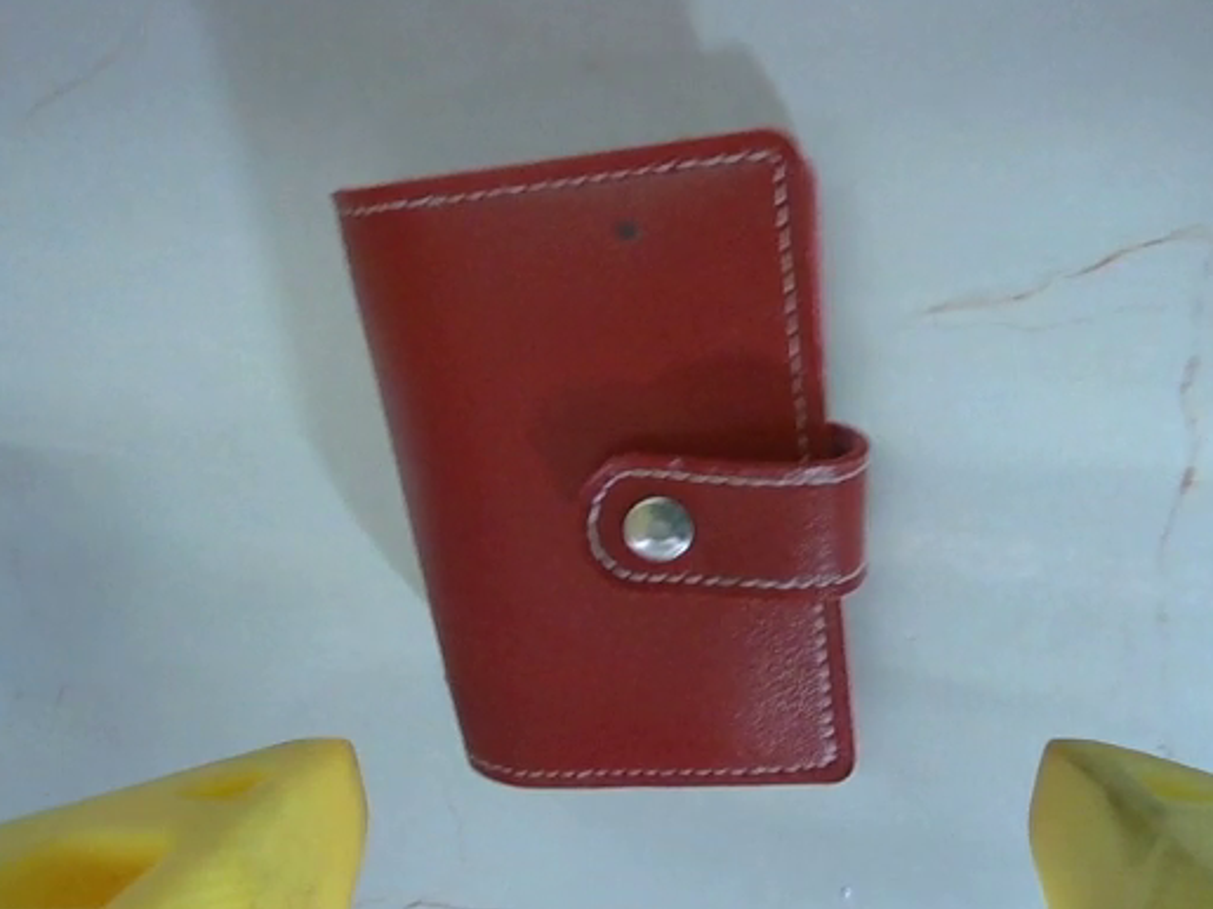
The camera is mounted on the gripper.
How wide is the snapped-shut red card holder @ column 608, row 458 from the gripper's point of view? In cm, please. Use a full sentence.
To fit around the snapped-shut red card holder @ column 608, row 458, the fingers should spread 7.4 centimeters.

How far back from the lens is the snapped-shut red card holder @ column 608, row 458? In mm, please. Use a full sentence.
In this image, the depth of the snapped-shut red card holder @ column 608, row 458 is roughly 136 millimeters.

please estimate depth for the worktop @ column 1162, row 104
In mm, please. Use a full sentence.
In camera coordinates, the worktop @ column 1162, row 104 has a depth of 116 millimeters.

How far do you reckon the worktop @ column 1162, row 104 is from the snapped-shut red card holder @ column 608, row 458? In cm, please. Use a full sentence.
The real-world distance between the worktop @ column 1162, row 104 and the snapped-shut red card holder @ column 608, row 458 is approximately 8.7 centimeters.

